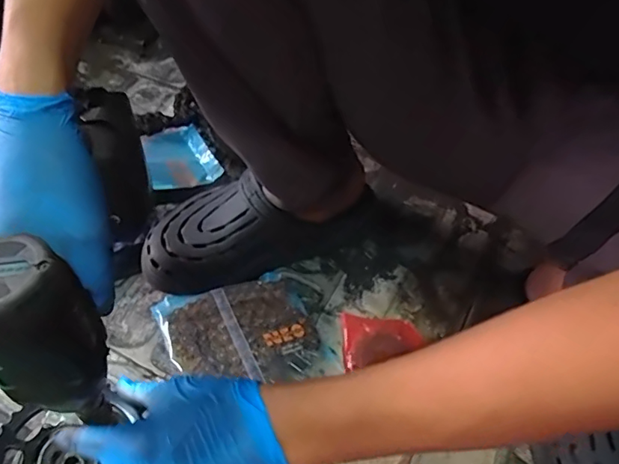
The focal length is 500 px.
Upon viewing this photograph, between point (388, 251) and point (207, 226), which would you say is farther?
point (388, 251)

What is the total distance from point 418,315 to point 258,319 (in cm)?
16.8

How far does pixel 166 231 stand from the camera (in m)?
0.524

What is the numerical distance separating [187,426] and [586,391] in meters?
0.206

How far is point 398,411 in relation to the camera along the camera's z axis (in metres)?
0.268

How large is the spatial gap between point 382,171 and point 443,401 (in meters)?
0.443

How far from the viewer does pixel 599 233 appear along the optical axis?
0.340m

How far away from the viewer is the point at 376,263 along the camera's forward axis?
0.586 metres

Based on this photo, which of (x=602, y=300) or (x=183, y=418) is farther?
(x=183, y=418)

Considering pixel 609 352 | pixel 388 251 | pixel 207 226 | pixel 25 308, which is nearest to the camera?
pixel 25 308

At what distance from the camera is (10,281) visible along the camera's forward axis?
22.0 cm

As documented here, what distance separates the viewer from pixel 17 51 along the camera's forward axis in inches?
10.68

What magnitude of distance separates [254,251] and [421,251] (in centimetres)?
19.2

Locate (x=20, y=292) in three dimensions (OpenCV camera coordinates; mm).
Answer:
(-136, 28, 215)

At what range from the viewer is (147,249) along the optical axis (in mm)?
510

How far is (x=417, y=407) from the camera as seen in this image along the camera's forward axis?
26.3cm

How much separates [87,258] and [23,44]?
122 mm

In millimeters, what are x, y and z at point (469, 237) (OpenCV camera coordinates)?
(176, 13, 629)

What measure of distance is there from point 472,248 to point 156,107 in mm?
466

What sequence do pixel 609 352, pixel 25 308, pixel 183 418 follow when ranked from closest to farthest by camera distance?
pixel 25 308 → pixel 609 352 → pixel 183 418

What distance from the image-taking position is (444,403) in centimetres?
25.9

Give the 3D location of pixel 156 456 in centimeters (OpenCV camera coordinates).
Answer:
(-9.1, 13.6, 27.5)
